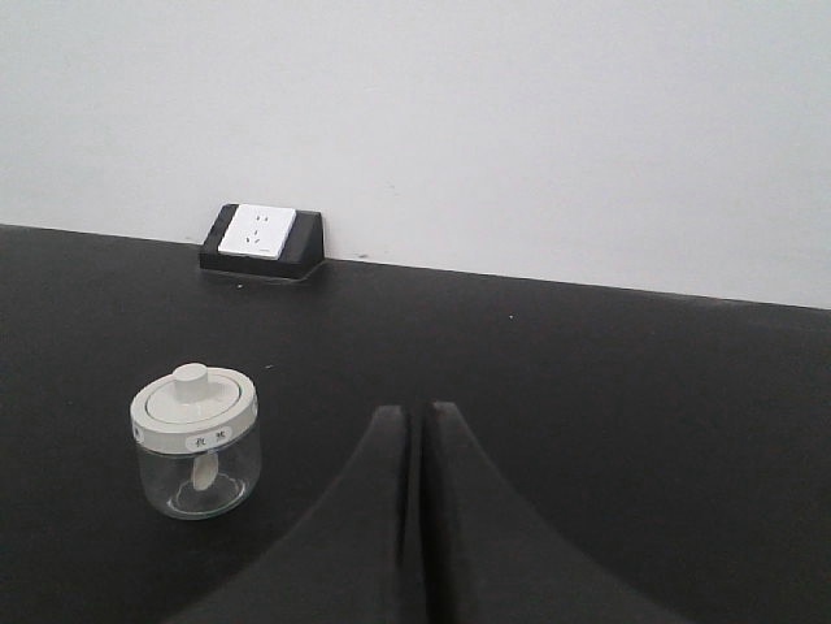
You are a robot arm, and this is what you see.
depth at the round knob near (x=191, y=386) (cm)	42.2
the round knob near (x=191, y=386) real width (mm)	21
